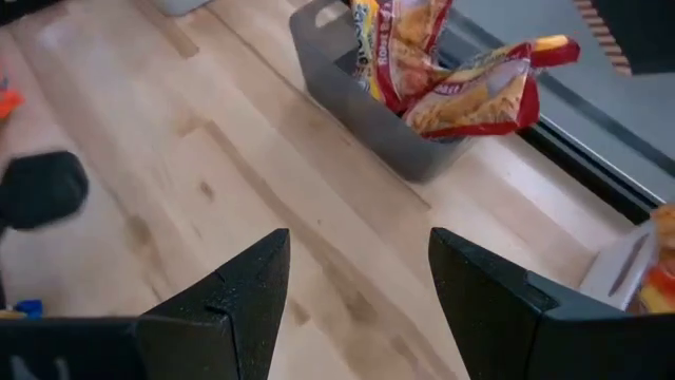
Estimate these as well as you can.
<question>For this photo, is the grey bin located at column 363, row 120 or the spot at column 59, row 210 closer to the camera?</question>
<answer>the spot at column 59, row 210</answer>
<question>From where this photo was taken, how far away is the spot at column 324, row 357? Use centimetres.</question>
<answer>26 centimetres</answer>
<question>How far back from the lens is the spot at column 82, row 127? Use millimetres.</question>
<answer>358 millimetres</answer>
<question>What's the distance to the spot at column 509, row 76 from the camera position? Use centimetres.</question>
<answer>24 centimetres</answer>
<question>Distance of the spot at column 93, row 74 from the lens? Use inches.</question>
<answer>15 inches</answer>
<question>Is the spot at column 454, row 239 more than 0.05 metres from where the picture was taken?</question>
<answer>yes</answer>
